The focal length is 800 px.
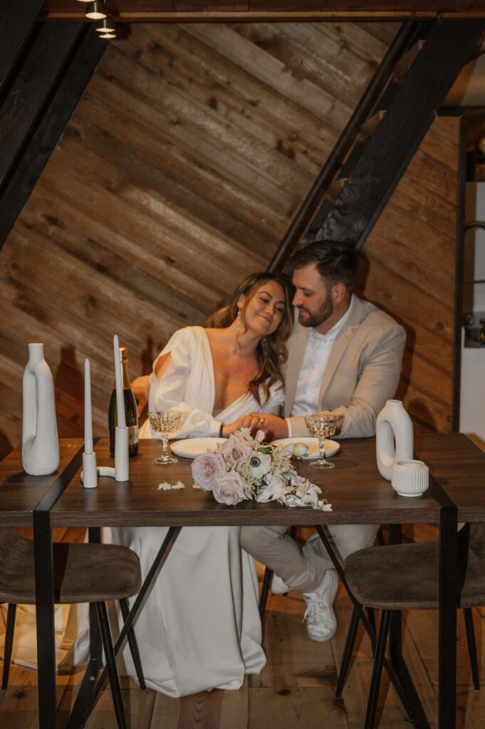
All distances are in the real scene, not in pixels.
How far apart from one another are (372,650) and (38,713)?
1.22m

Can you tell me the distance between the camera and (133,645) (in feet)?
8.84

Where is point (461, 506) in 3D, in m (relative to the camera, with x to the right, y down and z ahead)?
(0.57, 0.37, 2.08)

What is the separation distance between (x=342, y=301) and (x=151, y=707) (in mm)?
1750

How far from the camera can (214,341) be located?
349 centimetres

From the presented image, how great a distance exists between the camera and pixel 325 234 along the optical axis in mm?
3873

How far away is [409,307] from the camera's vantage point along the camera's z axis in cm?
389

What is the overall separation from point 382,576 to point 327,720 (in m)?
0.56

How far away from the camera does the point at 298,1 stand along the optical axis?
3.48 meters

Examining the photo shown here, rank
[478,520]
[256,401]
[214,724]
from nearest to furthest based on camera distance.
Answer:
1. [478,520]
2. [214,724]
3. [256,401]

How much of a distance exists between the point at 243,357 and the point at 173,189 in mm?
1481

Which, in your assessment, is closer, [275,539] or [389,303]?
[275,539]

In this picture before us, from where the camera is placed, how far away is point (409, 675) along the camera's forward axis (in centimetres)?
276

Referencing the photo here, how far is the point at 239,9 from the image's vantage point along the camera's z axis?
3.62m

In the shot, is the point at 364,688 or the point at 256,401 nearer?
the point at 364,688

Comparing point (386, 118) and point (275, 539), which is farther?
point (386, 118)

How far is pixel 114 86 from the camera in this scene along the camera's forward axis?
4387mm

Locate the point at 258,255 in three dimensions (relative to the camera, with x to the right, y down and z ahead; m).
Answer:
(0.09, -0.63, 4.61)

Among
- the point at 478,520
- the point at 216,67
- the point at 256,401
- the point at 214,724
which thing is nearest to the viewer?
the point at 478,520

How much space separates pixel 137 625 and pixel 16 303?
8.06ft

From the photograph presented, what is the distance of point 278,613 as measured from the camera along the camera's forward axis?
3.33 m

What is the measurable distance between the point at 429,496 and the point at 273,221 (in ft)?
8.88

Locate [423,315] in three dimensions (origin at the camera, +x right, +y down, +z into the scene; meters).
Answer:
(0.88, -0.24, 3.89)
